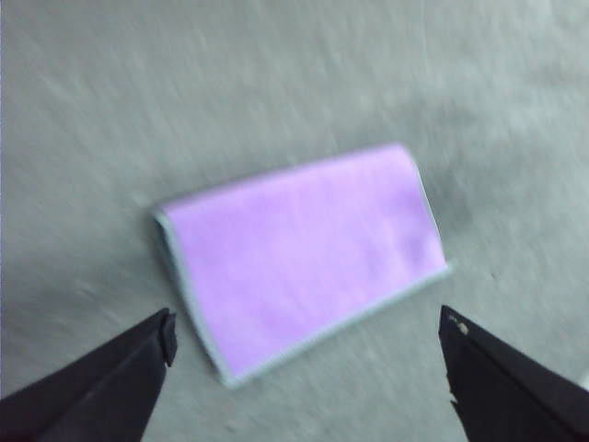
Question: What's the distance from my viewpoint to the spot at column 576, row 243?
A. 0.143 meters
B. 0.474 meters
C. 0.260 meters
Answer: B

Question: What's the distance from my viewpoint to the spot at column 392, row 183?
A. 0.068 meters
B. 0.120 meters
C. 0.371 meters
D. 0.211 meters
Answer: C

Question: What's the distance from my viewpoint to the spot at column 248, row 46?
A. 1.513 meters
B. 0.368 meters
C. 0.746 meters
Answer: B

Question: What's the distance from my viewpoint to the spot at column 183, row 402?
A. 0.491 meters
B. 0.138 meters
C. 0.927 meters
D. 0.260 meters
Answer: D

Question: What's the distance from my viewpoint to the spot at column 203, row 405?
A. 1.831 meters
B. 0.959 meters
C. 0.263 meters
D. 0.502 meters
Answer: C

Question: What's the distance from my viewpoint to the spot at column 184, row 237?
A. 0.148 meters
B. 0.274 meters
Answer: B

